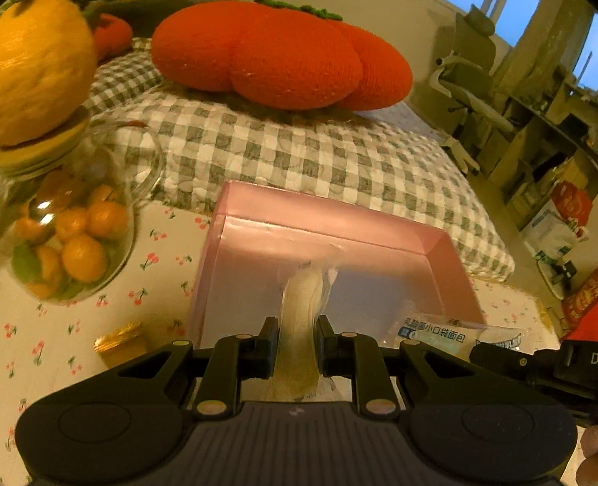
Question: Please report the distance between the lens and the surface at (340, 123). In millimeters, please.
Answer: approx. 354 mm

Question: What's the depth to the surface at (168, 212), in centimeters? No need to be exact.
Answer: approx. 27 cm

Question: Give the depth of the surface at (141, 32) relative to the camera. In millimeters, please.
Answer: approx. 466 mm

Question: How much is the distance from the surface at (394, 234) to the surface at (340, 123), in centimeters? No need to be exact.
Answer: approx. 16 cm

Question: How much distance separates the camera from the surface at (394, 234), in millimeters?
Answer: approx. 312 mm

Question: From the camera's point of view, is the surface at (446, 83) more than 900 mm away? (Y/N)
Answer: Y

